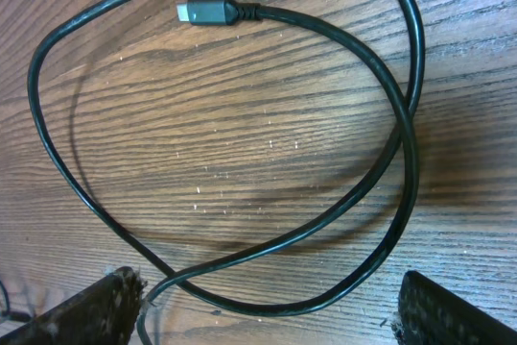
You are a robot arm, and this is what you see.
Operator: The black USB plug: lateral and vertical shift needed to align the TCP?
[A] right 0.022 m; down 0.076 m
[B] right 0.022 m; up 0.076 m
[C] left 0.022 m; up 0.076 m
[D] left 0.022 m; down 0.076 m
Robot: [C] left 0.022 m; up 0.076 m
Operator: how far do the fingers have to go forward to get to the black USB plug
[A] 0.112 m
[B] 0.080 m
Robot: [B] 0.080 m
